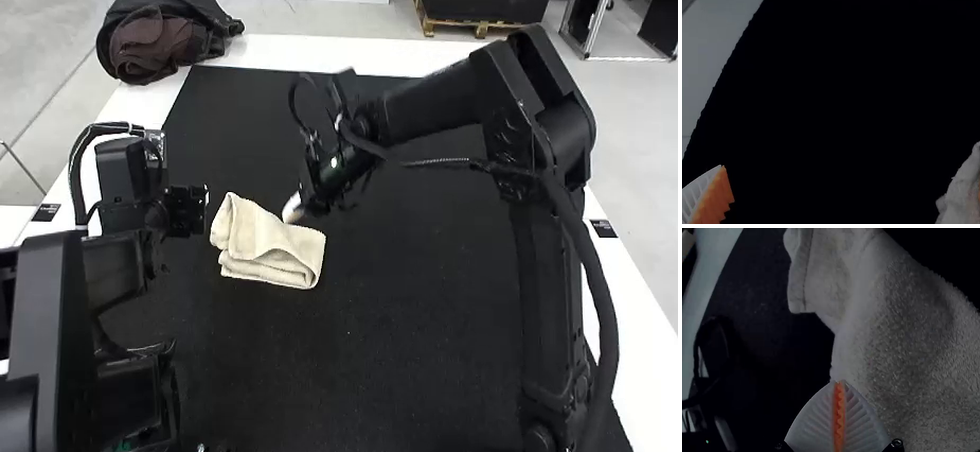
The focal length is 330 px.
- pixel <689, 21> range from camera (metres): 0.58
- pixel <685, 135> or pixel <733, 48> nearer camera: pixel <685, 135>
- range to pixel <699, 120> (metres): 0.36
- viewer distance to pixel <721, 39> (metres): 0.51
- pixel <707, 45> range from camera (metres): 0.50
